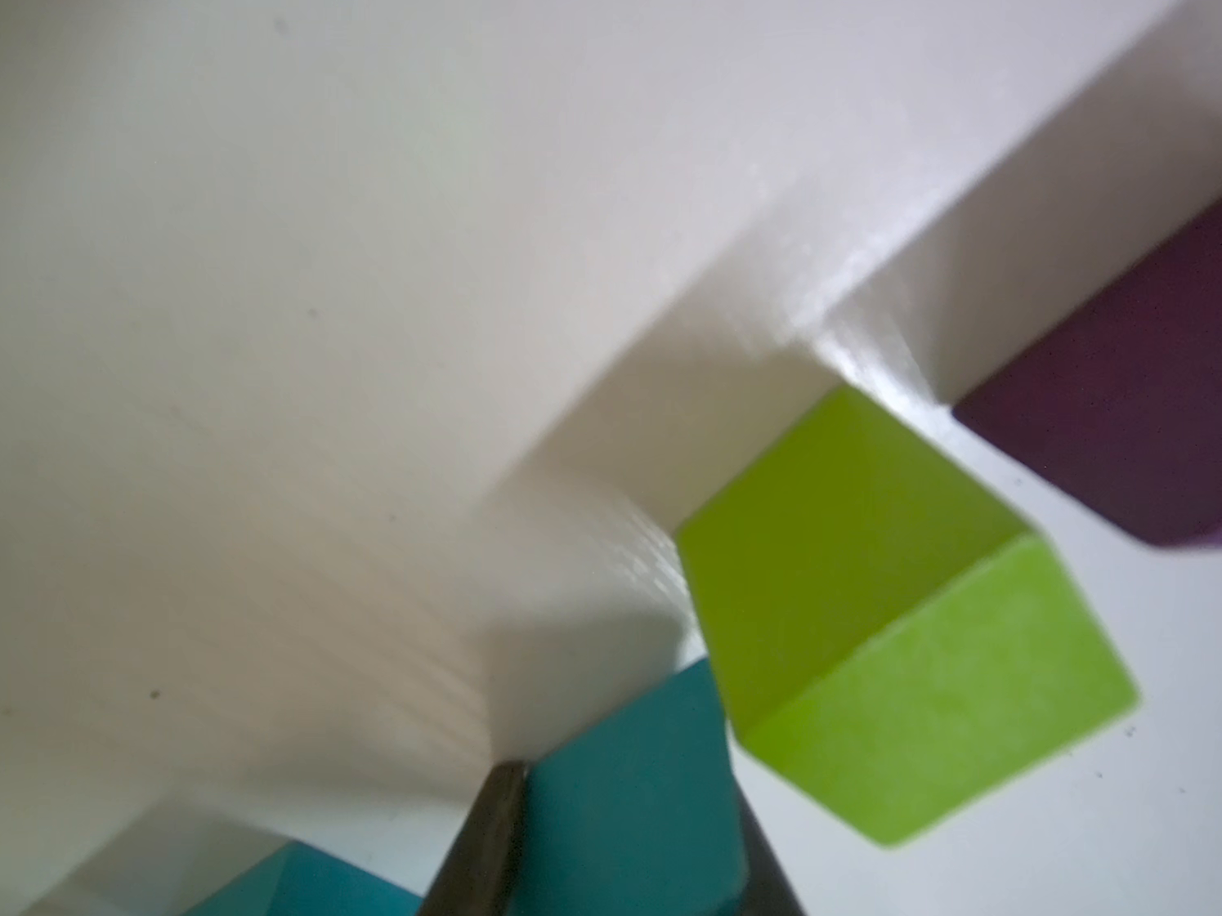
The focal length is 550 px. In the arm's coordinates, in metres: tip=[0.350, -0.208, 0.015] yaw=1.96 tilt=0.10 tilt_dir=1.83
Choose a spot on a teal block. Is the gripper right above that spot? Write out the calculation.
Teal block: at (628, 843)
Where the gripper would land: (610, 773)
Error right in the image ≈ 0.001 m
Error up in the image ≈ 0.017 m, ignoring height (the point only appears below the landing spot because of the viewpoint)
Image right, in the arm's axes = (cos(yaw), sin(yaw)) = (cos(1.96), sin(1.96)) = (-0.379, 0.925)
Image up, in the arm's axes = (-sin(yaw), cos(yaw)) = (-0.925, -0.379)
Move = error right × image right + error up × image up = 0.001 × (-0.379, 0.925) + 0.017 × (-0.925, -0.379) = (-0.016, -0.006) m
Target = tip + move = (0.350, -0.208) + (-0.016, -0.006) = (0.334, -0.214) m
Distance to move = √((-0.016)² + (-0.006)²) = 0.017 m
Lined up (within 0.02 m)? 0.017 < 0.02, so yes
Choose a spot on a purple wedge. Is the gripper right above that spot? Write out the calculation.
Purple wedge: at (1220, 353)
Where the gripper would land: (610, 773)
Error right in the image ≈ 0.055 m
Error up in the image ≈ 0.076 m
Image right, in the arm's axes = (cos(yaw), sin(yaw)) = (cos(1.96), sin(1.96)) = (-0.379, 0.925)
Image up, in the arm's axes = (-sin(yaw), cos(yaw)) = (-0.925, -0.379)
Move = error right × image right + error up × image up = 0.055 × (-0.379, 0.925) + 0.076 × (-0.925, -0.379) = (-0.091, 0.022) m
Target = tip + move = (0.350, -0.208) + (-0.091, 0.022) = (0.259, -0.186) m
Distance to move = √((-0.091)² + 0.022²) = 0.094 m
Lined up (within 0.02 m)? 0.094 ≥ 0.02, so no
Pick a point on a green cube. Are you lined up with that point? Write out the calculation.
Green cube: at (907, 623)
Where the gripper would land: (610, 773)
Error right in the image ≈ 0.021 m
Error up in the image ≈ 0.059 m
Image right, in the arm's axes = (cos(yaw), sin(yaw)) = (cos(1.96), sin(1.96)) = (-0.379, 0.925)
Image up, in the arm's axes = (-sin(yaw), cos(yaw)) = (-0.925, -0.379)
Move = error right × image right + error up × image up = 0.021 × (-0.379, 0.925) + 0.059 × (-0.925, -0.379) = (-0.063, -0.003) m
Target = tip + move = (0.350, -0.208) + (-0.063, -0.003) = (0.287, -0.211) m
Distance to move = √((-0.063)² + (-0.003)²) = 0.063 m
Lined up (within 0.02 m)? 0.063 ≥ 0.02, so no
